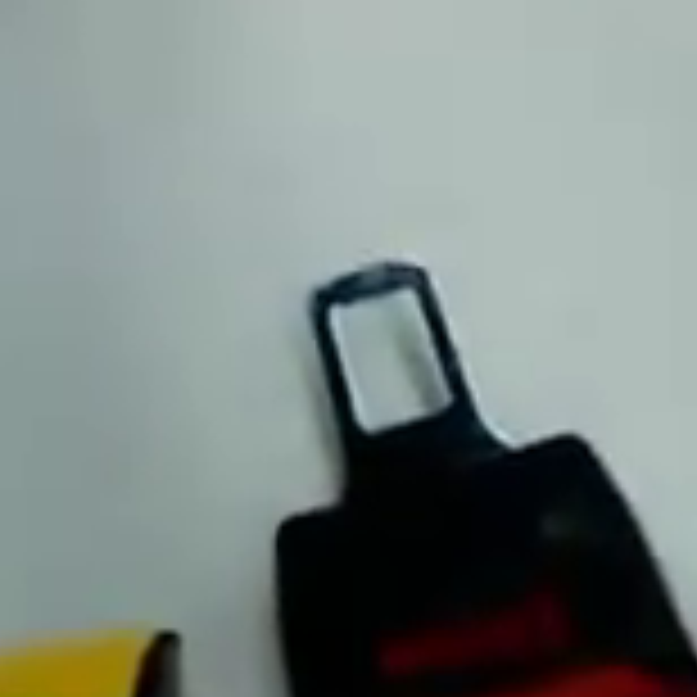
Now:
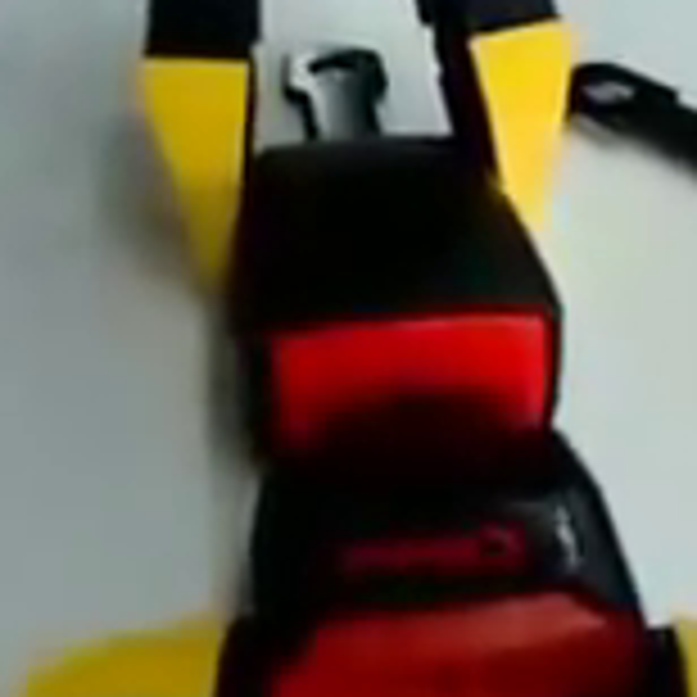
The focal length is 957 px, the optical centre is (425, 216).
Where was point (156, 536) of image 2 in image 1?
out of view
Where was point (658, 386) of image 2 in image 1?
out of view
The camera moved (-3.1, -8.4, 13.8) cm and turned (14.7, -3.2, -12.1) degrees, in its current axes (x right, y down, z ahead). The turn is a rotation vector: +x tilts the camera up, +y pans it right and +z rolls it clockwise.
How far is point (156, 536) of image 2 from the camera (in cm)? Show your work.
Match in image 1: out of view, so can't triangulate
Estimated depth ≈ 14.4 cm
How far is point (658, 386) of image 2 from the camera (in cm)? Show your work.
Match in image 1: out of view, so can't triangulate
Estimated depth ≈ 17.0 cm
